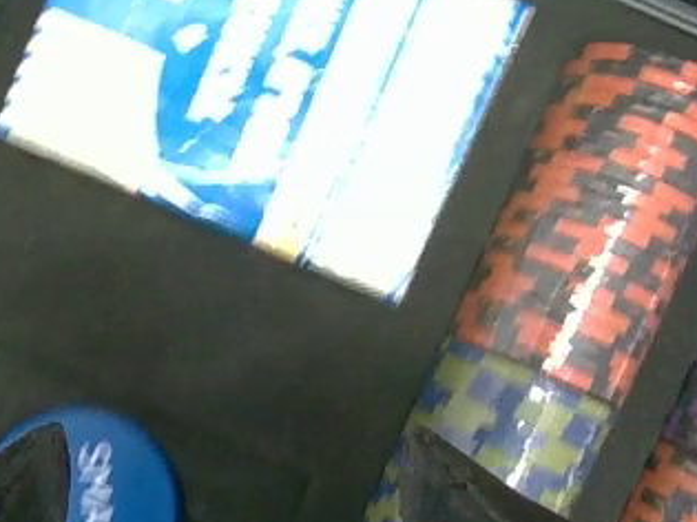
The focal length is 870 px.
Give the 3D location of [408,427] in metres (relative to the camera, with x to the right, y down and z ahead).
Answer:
(0.012, 0.036, 0.186)

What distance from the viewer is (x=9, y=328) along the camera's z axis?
18.0 centimetres

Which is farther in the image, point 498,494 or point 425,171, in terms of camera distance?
point 425,171

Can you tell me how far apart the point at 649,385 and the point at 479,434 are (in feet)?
0.138

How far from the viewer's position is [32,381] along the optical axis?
19.2 centimetres

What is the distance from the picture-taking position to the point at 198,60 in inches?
6.90

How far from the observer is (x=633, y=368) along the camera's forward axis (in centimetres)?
18.2

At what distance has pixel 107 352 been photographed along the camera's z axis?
18.2 centimetres

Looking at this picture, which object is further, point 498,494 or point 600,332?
point 600,332

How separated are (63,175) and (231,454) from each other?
0.238 ft

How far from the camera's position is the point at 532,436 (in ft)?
0.567

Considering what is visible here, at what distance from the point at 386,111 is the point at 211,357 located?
0.204 ft

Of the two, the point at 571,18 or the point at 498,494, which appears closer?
the point at 498,494

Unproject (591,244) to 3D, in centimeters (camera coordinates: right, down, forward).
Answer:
(4.6, -0.3, 17.5)

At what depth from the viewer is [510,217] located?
0.186 meters

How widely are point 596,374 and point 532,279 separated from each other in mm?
22

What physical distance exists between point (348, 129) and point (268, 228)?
25 millimetres

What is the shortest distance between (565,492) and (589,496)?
0.015 meters

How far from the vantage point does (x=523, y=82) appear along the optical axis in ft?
0.629

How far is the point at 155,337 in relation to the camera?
183 mm

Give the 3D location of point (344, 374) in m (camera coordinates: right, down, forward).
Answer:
(-0.001, 0.025, 0.186)
